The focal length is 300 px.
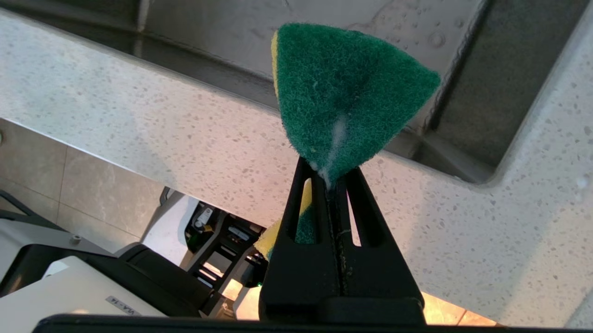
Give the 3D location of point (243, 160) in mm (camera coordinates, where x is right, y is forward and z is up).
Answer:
(-48, 263, 6)

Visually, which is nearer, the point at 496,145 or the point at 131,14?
the point at 496,145

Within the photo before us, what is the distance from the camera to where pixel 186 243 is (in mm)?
1037

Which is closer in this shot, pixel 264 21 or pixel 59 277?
pixel 59 277

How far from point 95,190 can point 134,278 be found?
1253 millimetres

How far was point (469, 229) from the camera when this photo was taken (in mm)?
243

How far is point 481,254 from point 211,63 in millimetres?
407

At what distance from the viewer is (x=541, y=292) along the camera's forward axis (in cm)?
24.5

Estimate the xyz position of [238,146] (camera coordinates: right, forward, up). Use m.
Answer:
(-0.052, 0.261, 0.018)

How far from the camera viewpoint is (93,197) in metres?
1.39

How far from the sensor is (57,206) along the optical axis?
56.74 inches

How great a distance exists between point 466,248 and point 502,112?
0.403 feet

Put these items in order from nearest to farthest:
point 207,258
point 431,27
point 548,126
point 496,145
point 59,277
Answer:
point 548,126, point 496,145, point 59,277, point 431,27, point 207,258

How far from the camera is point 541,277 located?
242mm

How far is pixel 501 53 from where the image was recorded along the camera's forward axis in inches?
11.80

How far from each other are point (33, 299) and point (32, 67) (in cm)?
21.8

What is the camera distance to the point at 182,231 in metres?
1.03

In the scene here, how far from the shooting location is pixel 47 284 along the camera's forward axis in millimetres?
298

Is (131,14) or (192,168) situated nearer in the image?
(192,168)

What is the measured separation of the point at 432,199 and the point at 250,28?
355 mm

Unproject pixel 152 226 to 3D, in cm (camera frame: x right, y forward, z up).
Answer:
(-51.5, 105.0, -21.1)

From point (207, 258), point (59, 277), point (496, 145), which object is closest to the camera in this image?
point (496, 145)

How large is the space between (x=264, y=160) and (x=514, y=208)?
0.673ft
